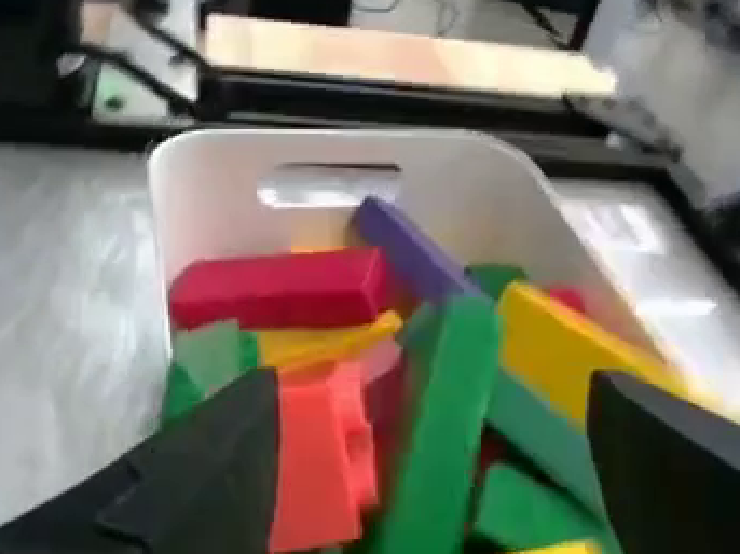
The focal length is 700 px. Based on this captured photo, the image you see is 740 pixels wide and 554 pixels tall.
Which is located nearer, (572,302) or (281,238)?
(572,302)

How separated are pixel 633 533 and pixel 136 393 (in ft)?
0.668

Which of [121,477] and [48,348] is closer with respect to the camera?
[121,477]

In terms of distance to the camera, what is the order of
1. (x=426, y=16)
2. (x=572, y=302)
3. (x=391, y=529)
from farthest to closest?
(x=426, y=16) > (x=572, y=302) > (x=391, y=529)

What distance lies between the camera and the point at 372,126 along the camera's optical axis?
412 mm

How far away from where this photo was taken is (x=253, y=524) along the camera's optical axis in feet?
0.291

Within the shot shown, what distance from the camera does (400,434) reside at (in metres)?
0.162

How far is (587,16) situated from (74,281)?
282.0 centimetres

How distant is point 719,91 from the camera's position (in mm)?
2921

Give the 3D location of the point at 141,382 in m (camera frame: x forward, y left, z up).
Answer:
(0.260, 0.086, -0.040)

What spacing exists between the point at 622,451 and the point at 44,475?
196 millimetres

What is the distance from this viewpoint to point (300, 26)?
513 millimetres

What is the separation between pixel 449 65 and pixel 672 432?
44.6cm

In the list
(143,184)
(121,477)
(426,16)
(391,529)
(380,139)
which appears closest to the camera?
(121,477)

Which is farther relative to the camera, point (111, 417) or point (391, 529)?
point (111, 417)

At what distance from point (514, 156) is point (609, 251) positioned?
0.142 metres

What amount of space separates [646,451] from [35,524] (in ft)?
0.227

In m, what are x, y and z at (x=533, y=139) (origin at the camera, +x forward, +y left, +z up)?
(0.434, -0.101, 0.085)

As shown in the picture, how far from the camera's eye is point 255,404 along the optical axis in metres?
0.091

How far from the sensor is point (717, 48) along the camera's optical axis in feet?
10.942

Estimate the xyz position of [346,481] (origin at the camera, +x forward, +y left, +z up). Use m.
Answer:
(0.142, 0.005, -0.042)

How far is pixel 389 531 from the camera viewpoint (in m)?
0.140

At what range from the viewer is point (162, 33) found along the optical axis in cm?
40.6
